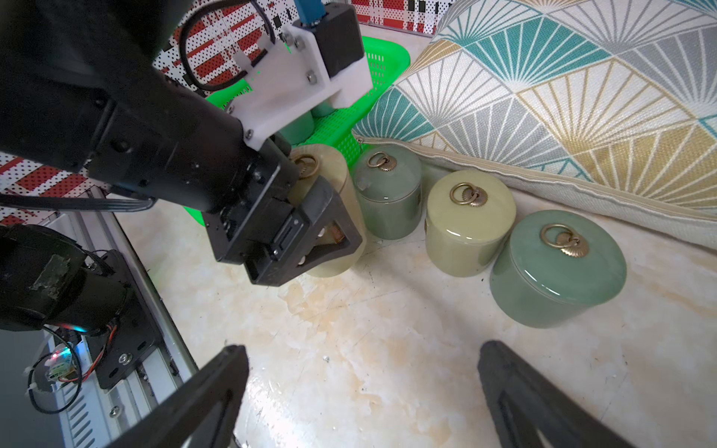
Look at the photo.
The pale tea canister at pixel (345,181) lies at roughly 177 mm from the camera.
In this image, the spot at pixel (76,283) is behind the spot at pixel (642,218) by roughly 47 mm.
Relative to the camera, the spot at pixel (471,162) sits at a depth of 273 mm.
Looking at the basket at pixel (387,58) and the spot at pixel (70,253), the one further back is the basket at pixel (387,58).
